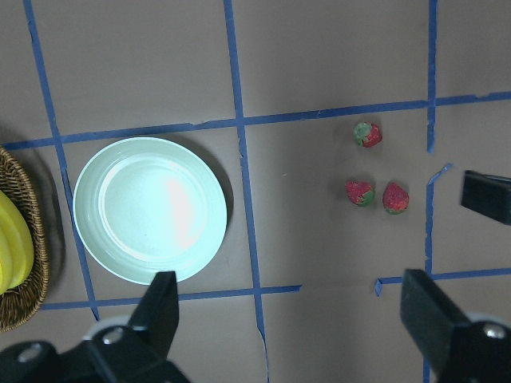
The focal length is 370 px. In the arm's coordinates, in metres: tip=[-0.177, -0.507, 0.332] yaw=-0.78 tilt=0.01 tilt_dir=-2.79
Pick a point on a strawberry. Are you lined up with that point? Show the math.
Strawberry: at (361, 191)
Going straight down, the gripper lands at: (277, 165)
Offset right in the image ≈ 0.104 m
Offset up in the image ≈ -0.030 m
Image right, in the arm's axes = (cos(yaw), sin(yaw)) = (cos(-0.78), sin(-0.78)) = (0.711, -0.703)
Image up, in the arm's axes = (-sin(yaw), cos(yaw)) = (0.703, 0.711)
Move = offset right × image right + offset up × image up = 0.104 × (0.711, -0.703) + (-0.030) × (0.703, 0.711) = (0.053, -0.094) m
Goal = tip + move = (-0.177, -0.507) + (0.053, -0.094) = (-0.124, -0.601) m
Length of the move = √(0.053² + (-0.094)²) = 0.108 m
Lined up (within 0.02 m)? 0.108 ≥ 0.02, so no
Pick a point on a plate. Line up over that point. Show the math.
Plate: at (149, 209)
Going straight down, the gripper lands at: (277, 165)
Offset right in the image ≈ -0.169 m
Offset up in the image ≈ -0.056 m
Image right, in the arm's axes = (cos(yaw), sin(yaw)) = (cos(-0.78), sin(-0.78)) = (0.711, -0.703)
Image up, in the arm's axes = (-sin(yaw), cos(yaw)) = (0.703, 0.711)
Move = offset right × image right + offset up × image up = -0.169 × (0.711, -0.703) + (-0.056) × (0.703, 0.711) = (-0.160, 0.079) m
Goal = tip + move = (-0.177, -0.507) + (-0.160, 0.079) = (-0.337, -0.428) m
Length of the move = √((-0.160)² + 0.079²) = 0.178 m
Already lined up (within 0.02 m)? 0.178 ≥ 0.02, so no
